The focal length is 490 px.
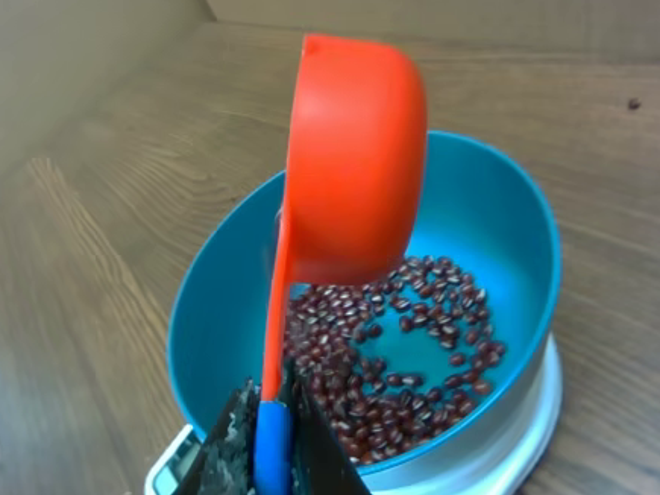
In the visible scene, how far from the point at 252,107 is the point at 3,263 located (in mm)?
371

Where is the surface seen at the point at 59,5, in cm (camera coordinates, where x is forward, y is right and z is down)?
(76.6, -44.8, -40.2)

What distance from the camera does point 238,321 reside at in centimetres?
26.1

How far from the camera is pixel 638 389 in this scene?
9.25 inches

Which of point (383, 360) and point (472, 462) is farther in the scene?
point (383, 360)

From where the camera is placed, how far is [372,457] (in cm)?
20.8

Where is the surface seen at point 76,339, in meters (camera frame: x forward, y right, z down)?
(0.423, -0.226, 0.082)

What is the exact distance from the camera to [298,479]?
6.7 cm

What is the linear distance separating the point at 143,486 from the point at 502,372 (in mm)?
226

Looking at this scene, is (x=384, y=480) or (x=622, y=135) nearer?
(x=384, y=480)

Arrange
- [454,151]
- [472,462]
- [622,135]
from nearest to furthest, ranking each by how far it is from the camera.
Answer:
[472,462] < [454,151] < [622,135]

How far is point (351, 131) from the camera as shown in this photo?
0.315 ft

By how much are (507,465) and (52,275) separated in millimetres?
487

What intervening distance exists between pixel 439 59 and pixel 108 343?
15.75 inches

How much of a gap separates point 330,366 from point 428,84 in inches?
12.33

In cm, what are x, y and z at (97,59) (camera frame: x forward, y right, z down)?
(83.6, -41.5, -33.5)

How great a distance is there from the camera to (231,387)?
230 millimetres

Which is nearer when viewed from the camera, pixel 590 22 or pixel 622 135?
pixel 622 135

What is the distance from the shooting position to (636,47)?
0.370 metres

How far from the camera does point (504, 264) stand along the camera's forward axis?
241 millimetres

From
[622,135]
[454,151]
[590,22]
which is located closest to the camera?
[454,151]

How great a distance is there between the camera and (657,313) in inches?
9.96

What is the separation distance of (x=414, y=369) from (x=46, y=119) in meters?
0.853
